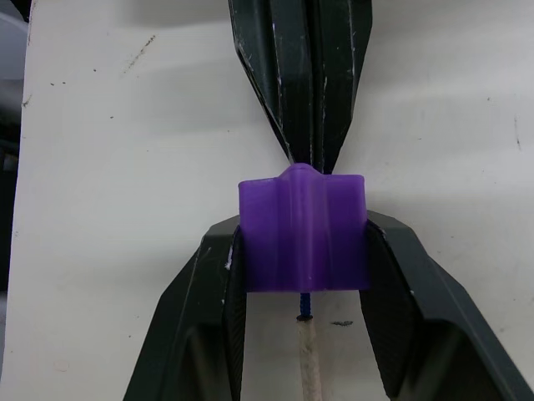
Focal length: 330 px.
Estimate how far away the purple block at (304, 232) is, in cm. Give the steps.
Actual span ≈ 3.0 cm
Edge pixels: (300, 163), (308, 293)
Span in the image = √((308 − 300)² + (293 − 163)²) = 130 px
Distance = focal length × actual span ÷ span in the image = 330 × 3.0 ÷ 130 = 7.6 cm
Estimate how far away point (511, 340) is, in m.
0.092
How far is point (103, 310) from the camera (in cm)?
9.8
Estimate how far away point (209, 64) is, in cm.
11.4
